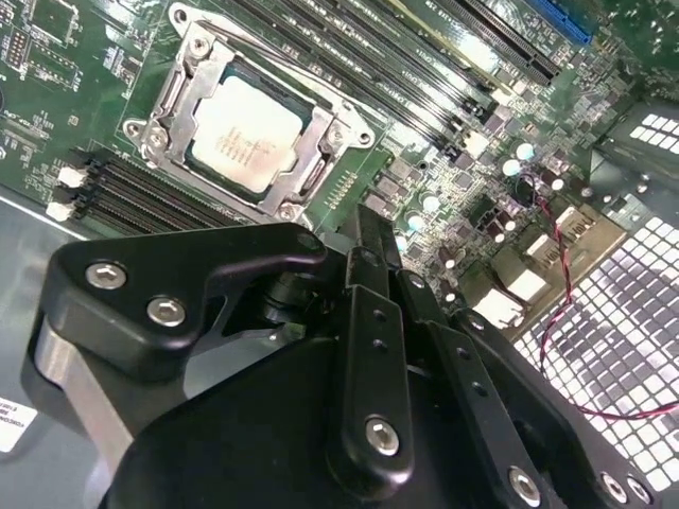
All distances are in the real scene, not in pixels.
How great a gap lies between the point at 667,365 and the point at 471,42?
0.148 metres

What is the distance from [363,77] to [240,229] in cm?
11.9

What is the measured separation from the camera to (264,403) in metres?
0.068

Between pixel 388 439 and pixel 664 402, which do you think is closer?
pixel 388 439

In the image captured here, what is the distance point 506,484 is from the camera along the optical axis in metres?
0.063

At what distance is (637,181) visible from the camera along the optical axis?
7.49 inches

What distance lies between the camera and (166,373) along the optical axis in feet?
0.228

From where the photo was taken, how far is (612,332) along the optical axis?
0.172 m

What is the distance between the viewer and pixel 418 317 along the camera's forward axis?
0.107 metres

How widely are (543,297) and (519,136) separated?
8.2 cm

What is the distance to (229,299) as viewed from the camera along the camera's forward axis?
0.094 m

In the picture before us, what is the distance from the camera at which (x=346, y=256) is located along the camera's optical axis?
0.124 meters

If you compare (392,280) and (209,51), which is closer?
(392,280)

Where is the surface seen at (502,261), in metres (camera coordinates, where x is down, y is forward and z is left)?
(0.005, 0.225, -0.088)

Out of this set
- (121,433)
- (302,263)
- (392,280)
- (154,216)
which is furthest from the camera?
(154,216)

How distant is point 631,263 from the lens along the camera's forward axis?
18.0 cm

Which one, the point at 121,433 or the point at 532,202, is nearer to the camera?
the point at 121,433

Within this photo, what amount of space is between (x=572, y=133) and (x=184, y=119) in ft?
0.607

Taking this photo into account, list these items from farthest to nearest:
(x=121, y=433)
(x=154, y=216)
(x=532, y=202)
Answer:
(x=154, y=216) → (x=532, y=202) → (x=121, y=433)

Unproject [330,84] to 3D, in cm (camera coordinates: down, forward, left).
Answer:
(-7.6, 19.0, 0.3)

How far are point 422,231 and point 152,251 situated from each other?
169 mm

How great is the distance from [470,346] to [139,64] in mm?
184

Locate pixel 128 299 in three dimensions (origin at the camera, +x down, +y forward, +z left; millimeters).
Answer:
(8, 69, 34)
